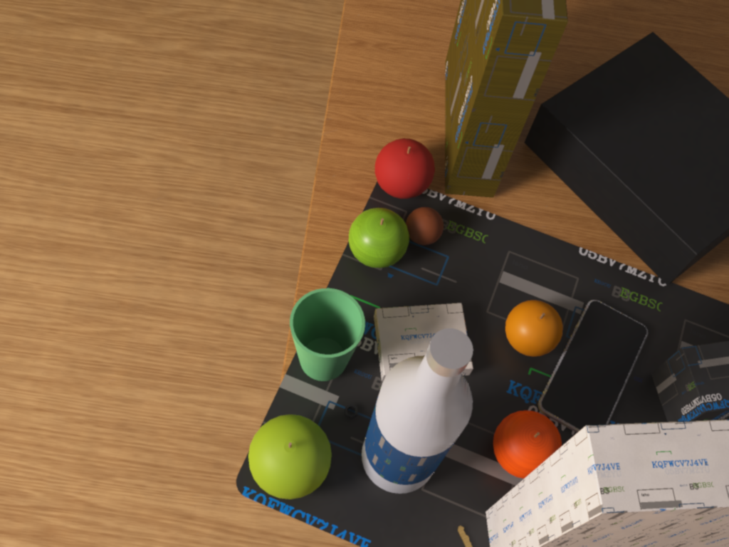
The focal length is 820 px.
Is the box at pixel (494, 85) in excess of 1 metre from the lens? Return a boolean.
False
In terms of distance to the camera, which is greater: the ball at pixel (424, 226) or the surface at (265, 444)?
The ball at pixel (424, 226) is further.
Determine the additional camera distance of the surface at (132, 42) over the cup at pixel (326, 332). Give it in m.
Around 1.182 metres deeper.
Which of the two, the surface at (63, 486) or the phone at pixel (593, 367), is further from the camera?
Farther: the surface at (63, 486)
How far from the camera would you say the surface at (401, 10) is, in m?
Roughly 1.105 metres.
